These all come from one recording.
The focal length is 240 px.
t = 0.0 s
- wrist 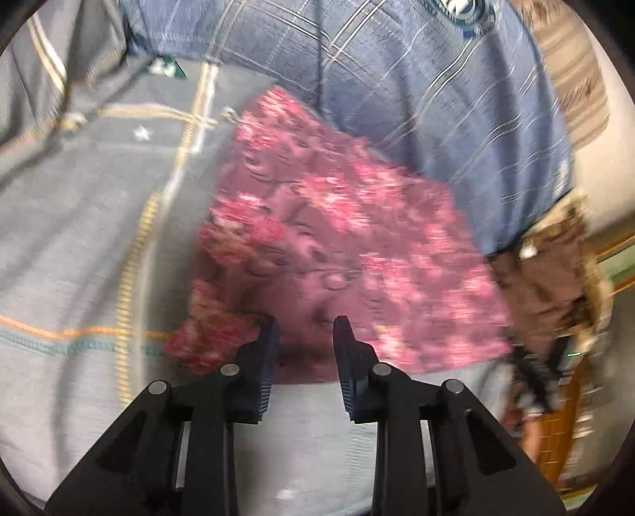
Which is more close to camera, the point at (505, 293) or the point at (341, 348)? point at (341, 348)
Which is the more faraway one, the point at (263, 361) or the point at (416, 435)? point at (263, 361)
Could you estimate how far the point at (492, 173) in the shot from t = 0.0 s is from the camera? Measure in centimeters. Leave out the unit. 35.9
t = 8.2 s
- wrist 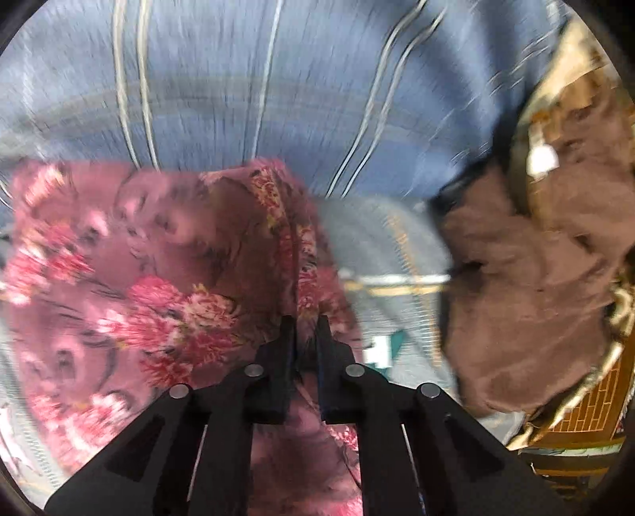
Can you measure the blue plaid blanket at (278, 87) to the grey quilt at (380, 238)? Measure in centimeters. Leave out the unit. 16.8
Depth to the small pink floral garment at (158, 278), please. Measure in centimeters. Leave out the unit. 12.6
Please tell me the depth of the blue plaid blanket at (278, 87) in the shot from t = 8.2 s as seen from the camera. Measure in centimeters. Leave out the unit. 12.1
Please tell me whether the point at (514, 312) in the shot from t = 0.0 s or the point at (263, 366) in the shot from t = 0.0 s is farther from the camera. point at (514, 312) in the shot from t = 0.0 s
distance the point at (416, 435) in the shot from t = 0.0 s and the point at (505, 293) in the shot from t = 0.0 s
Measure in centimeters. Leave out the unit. 59.8
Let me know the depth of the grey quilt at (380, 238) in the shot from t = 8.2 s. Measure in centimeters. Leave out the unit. 23.5
